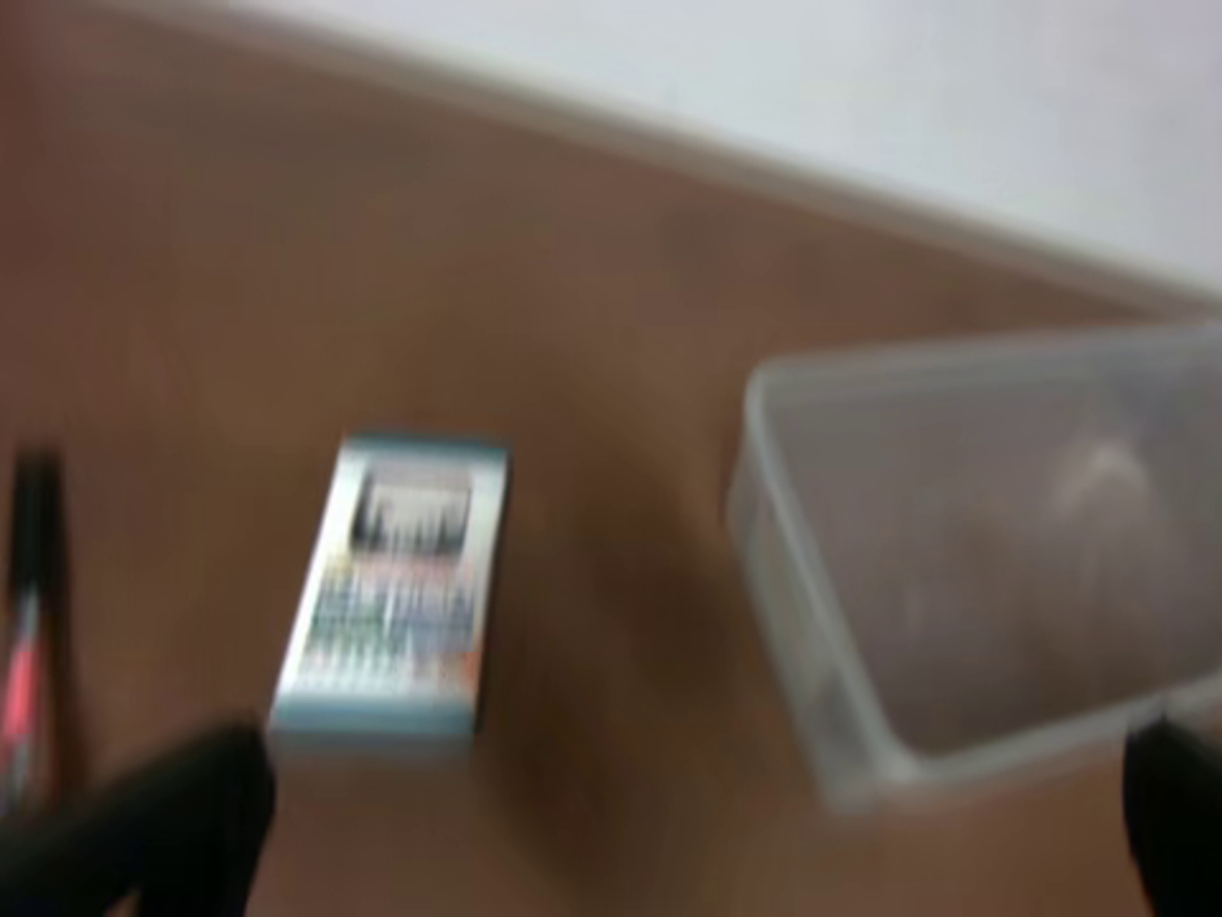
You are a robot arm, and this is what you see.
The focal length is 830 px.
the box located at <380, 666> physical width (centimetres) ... 8
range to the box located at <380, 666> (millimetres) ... 334
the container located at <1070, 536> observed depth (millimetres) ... 485
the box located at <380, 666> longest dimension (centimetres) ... 14
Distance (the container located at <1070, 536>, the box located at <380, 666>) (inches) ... 15
